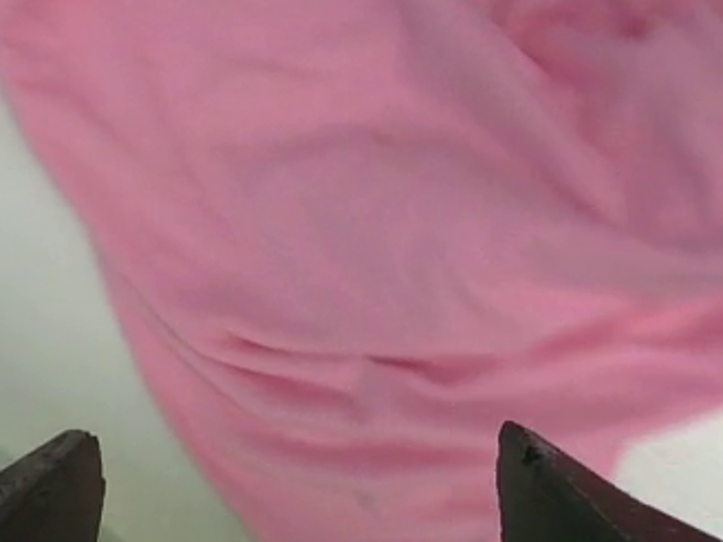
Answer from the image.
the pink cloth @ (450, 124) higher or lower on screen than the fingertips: higher
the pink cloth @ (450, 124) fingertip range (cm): 23.5
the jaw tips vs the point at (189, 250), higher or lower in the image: lower
